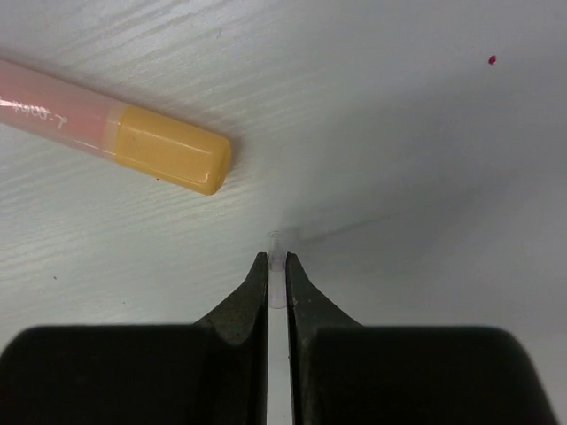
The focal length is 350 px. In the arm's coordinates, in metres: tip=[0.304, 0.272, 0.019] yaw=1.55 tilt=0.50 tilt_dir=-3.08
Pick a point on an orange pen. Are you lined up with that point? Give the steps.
Orange pen: at (62, 111)
Where the gripper would land: (278, 251)
Error right in the image ~ -0.076 m
Error up in the image ~ 0.062 m
Image right, in the arm's axes = (cos(yaw), sin(yaw)) = (cos(1.55), sin(1.55)) = (0.021, 1.000)
Image up, in the arm's axes = (-sin(yaw), cos(yaw)) = (-1.000, 0.021)
Move = error right * image right + error up * image up = -0.076 * (0.021, 1.000) + 0.062 * (-1.000, 0.021) = (-0.064, -0.075) m
Goal = tip + move = (0.304, 0.272) + (-0.064, -0.075) = (0.240, 0.197) m
Length of the move = sqrt((-0.064)**2 + (-0.075)**2) = 0.099 m
Lined up (within 0.02 m)? 0.099 >= 0.02, so no
